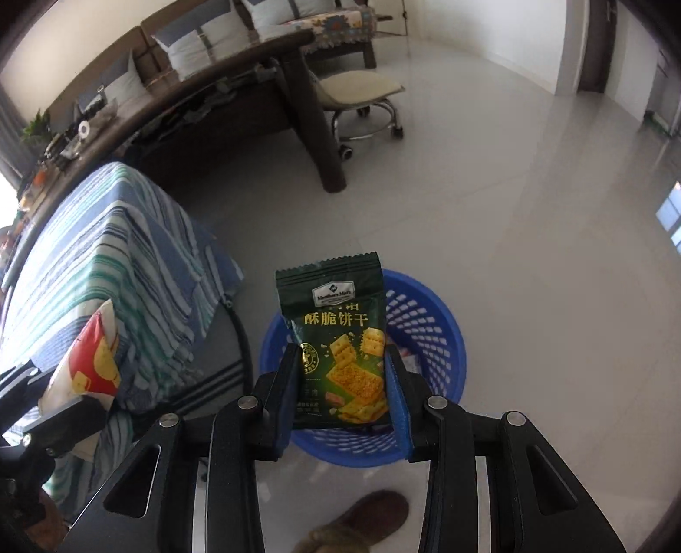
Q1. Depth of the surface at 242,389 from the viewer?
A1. I'd say 0.535 m.

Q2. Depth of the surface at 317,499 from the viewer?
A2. I'd say 0.424 m.

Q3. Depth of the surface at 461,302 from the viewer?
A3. I'd say 0.573 m.

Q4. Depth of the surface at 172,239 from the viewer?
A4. I'd say 0.332 m.

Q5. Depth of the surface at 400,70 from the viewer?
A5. I'd say 1.240 m.

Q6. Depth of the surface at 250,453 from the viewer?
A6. I'd say 0.060 m.

